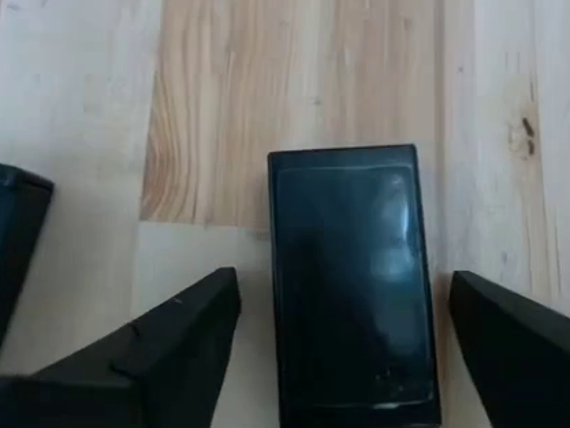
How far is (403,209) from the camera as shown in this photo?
93 mm

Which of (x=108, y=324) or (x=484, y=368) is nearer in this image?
(x=484, y=368)

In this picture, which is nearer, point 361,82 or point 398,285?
point 398,285

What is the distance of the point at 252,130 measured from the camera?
11.6 cm

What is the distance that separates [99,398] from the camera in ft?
0.165

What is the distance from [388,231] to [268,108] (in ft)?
0.156

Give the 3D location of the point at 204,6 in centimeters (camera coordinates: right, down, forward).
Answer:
(-2.2, -5.6, 12.1)

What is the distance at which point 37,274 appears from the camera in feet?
0.364

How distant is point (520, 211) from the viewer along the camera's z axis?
0.113 metres

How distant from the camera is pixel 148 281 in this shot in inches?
4.36

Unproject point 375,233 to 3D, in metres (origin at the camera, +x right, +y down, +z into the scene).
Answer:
(0.019, 0.004, 0.093)

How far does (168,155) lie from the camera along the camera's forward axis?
11.5 cm

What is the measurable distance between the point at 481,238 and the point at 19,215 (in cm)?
11.2

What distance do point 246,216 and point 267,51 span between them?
0.148ft

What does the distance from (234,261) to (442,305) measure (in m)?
0.053

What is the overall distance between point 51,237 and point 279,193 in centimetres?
6.0

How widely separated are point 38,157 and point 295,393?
0.086 m

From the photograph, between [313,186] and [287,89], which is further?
[287,89]

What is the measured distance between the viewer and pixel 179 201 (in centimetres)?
11.3

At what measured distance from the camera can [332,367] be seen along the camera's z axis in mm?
89

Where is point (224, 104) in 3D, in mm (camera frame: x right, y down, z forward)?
(-16, -29, 117)
